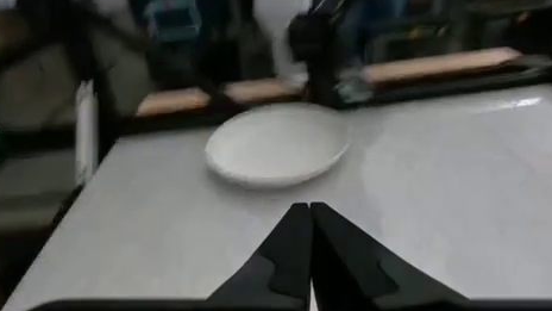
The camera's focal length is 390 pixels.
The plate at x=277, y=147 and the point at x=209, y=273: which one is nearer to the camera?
point at x=209, y=273
